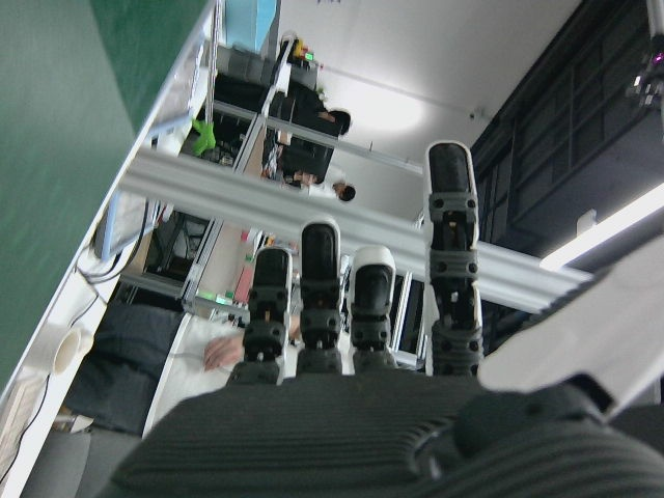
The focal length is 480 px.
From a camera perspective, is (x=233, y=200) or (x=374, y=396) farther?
(x=233, y=200)

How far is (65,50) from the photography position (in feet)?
0.846

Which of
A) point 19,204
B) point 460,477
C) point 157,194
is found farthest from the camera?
point 157,194

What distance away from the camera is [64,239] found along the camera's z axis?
0.988 feet

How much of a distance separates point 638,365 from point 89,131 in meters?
0.310

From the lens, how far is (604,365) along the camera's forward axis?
9.5 cm

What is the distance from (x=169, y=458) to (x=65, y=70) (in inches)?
9.53

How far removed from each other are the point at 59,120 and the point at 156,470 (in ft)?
0.776

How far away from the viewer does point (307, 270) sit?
0.216 meters

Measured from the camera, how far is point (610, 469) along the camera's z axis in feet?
0.248

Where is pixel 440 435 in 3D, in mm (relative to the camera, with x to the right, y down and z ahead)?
(22, 38, 99)

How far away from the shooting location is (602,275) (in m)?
0.108

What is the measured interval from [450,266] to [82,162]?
242mm

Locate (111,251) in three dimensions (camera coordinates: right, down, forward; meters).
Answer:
(-0.413, -0.002, 0.896)

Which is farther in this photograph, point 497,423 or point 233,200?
point 233,200

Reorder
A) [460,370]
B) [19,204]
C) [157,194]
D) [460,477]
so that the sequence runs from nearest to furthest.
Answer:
[460,477], [460,370], [19,204], [157,194]

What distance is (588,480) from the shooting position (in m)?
0.075

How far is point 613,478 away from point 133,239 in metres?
0.973

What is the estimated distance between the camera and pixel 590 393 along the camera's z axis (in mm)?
94

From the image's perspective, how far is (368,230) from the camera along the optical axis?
554 mm

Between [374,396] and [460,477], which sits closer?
[460,477]

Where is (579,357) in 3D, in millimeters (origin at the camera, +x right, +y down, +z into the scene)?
(50, 21, 97)

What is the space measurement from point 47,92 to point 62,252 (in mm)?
101
